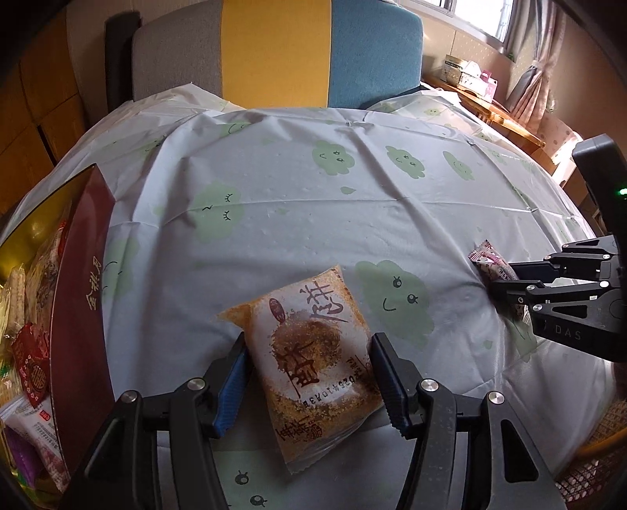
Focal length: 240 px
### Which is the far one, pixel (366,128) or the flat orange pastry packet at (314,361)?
pixel (366,128)

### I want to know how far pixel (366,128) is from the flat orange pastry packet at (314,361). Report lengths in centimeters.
About 31.4 centimeters apart.

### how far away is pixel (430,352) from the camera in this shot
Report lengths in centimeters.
Approximately 12.9 centimeters.

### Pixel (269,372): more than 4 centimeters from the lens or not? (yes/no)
yes

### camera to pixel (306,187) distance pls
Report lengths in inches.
It's roughly 7.8 inches from the lens.

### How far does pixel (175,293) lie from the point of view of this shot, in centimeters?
It's roughly 13.6 centimeters from the lens.

